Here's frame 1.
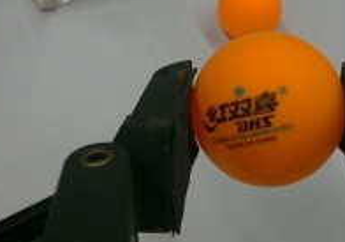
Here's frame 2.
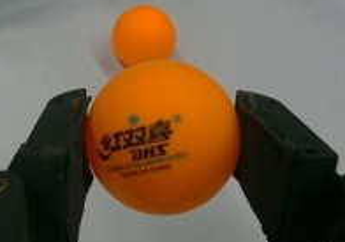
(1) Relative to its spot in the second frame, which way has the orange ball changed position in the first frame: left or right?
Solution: right
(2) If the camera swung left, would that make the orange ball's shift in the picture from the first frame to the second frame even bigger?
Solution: no
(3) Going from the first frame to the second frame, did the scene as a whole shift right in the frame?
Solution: no
